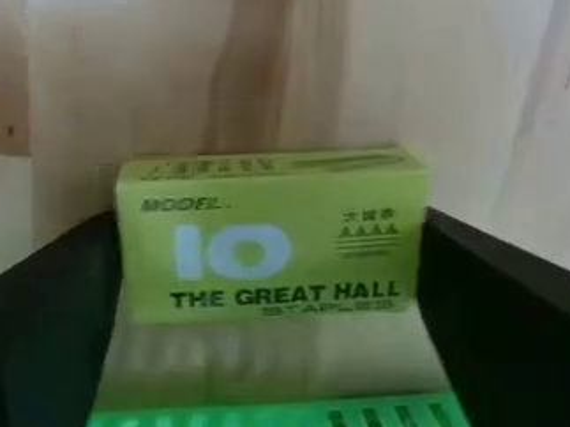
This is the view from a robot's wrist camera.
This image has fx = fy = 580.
Q: What would you say the width of the small yellow-green box is?
A: Around 2.8 cm across.
Q: What's the span of the small yellow-green box along its longest direction?
A: Around 4.9 cm long.
